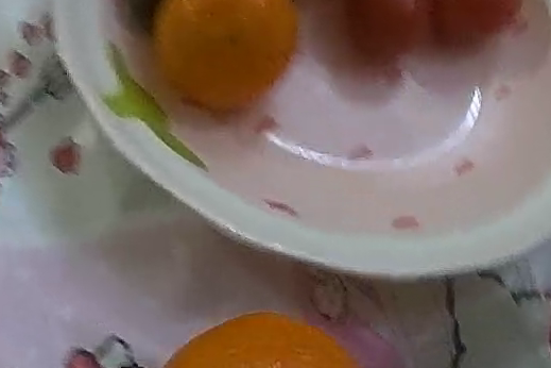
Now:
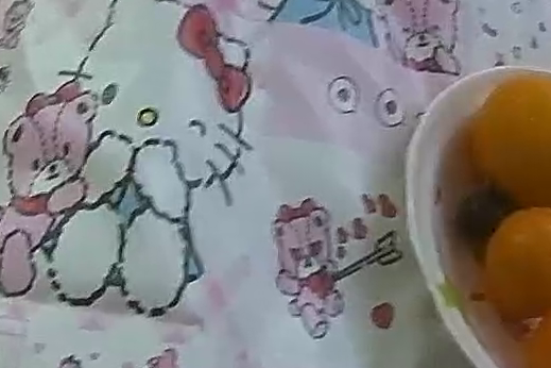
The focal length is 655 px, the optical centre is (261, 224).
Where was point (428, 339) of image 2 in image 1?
[121, 170]
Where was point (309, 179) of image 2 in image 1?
out of view
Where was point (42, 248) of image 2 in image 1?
out of view
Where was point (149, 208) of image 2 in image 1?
out of view
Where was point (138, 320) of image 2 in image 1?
out of view
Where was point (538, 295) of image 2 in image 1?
[251, 77]
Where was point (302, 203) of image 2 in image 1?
out of view
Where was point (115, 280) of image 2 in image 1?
out of view
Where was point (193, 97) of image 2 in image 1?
out of view
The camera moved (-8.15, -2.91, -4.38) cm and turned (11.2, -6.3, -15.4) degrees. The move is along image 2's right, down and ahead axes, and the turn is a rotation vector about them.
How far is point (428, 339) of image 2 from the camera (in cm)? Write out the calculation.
Same point in image 1: (121, 170)
Lens distortion: too large to triangulate
Depth by eye ~ 24.0 cm
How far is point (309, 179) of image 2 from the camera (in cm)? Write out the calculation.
Same point in image 1: out of view, so can't triangulate
Depth by eye ~ 25.6 cm
